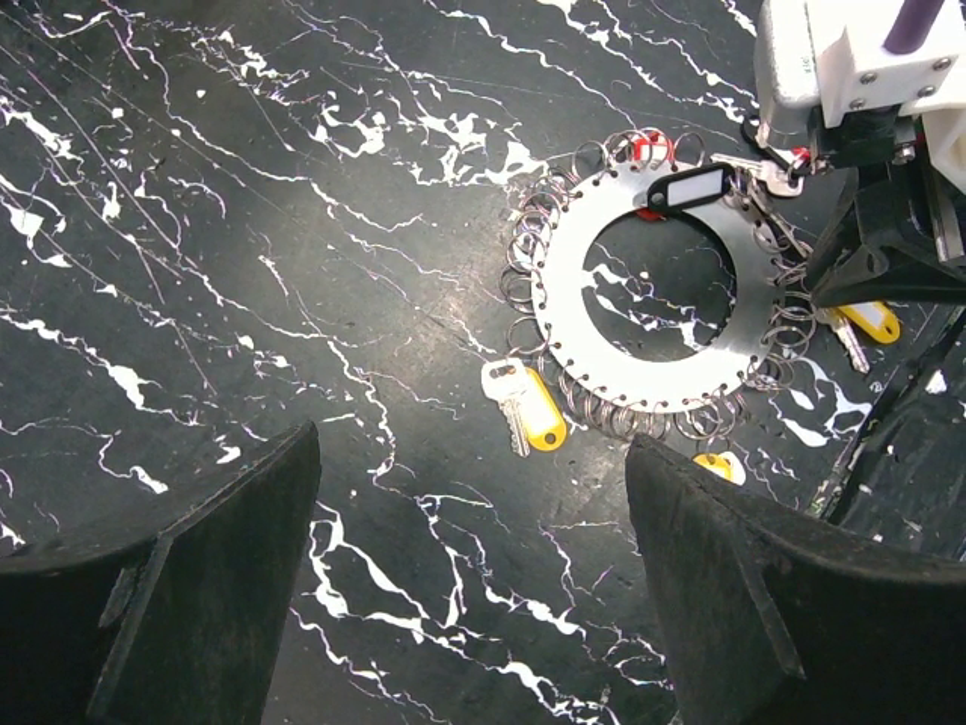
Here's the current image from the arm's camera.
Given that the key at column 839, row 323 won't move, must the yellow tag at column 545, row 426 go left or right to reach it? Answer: right
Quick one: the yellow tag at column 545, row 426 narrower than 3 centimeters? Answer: yes
